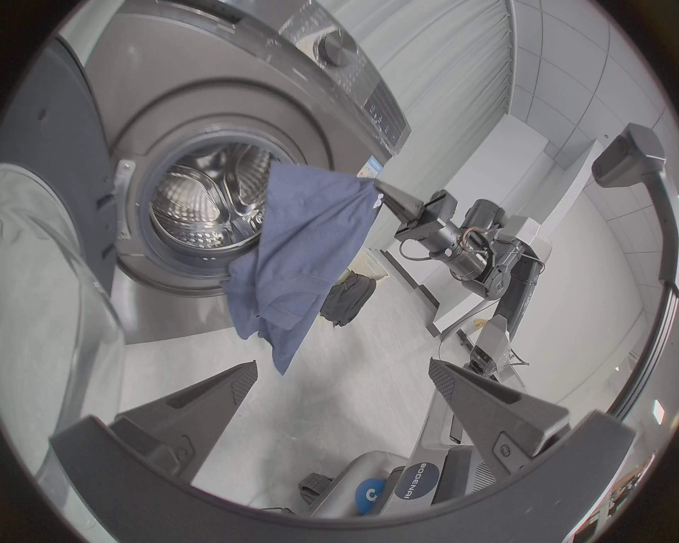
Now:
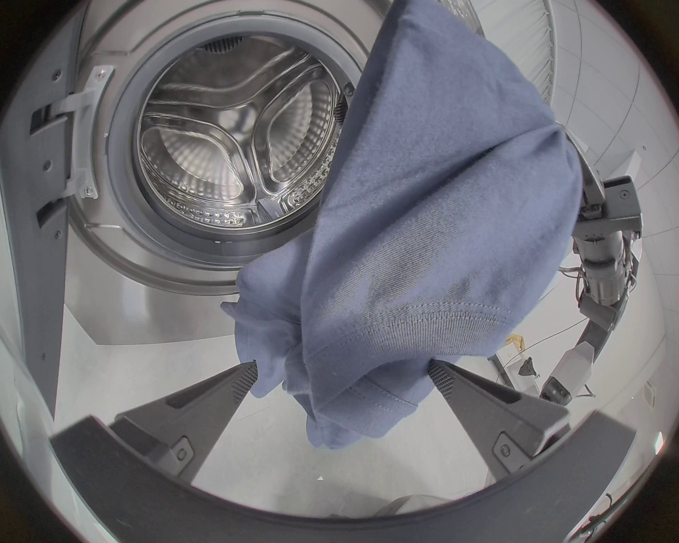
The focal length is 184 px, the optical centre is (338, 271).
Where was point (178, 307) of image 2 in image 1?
[178, 308]
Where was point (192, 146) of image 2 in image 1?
[177, 183]
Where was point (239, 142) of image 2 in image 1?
[213, 179]
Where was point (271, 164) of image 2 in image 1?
[240, 192]
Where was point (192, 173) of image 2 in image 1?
[179, 204]
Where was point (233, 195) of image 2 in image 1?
[211, 218]
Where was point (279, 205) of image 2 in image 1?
[249, 224]
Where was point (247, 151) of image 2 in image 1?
[220, 184]
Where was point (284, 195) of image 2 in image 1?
[253, 215]
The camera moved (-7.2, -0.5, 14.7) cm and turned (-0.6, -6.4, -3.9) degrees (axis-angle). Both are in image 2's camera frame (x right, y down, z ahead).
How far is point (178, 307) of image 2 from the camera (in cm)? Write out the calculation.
Same point in image 1: (178, 308)
Lens distortion: too large to triangulate
Depth: about 27.5 cm
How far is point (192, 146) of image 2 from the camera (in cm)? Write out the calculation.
Same point in image 1: (177, 183)
Lens distortion: too large to triangulate
Depth: about 30.6 cm
